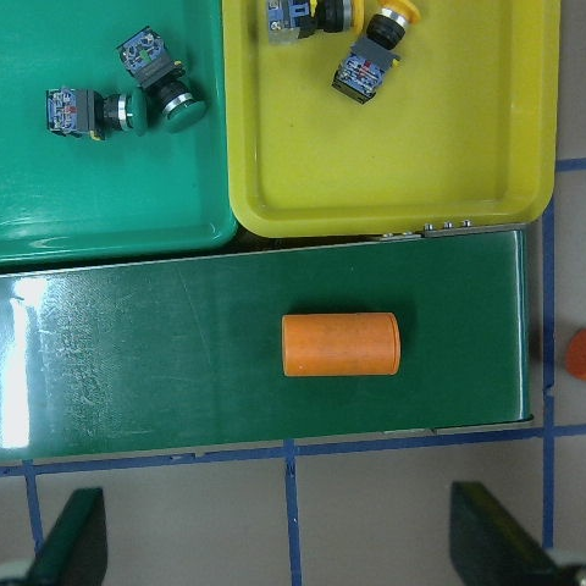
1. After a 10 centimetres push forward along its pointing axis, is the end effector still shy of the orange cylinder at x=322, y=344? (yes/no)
Yes.
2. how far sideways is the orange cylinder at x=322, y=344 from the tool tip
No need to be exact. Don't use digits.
Right: five centimetres.
